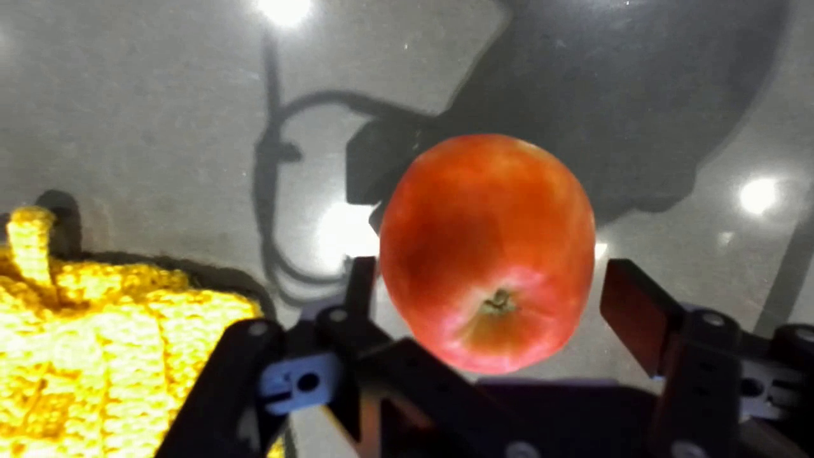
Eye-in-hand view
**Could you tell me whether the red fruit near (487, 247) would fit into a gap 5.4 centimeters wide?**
No

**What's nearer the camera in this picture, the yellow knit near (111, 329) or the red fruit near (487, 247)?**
red fruit

